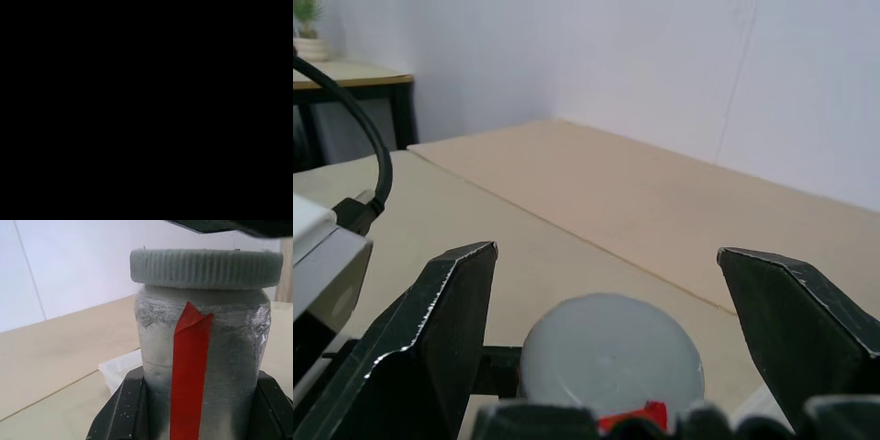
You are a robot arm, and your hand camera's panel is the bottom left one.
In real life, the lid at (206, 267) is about 44 mm long.
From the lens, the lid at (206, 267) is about 58 mm away.
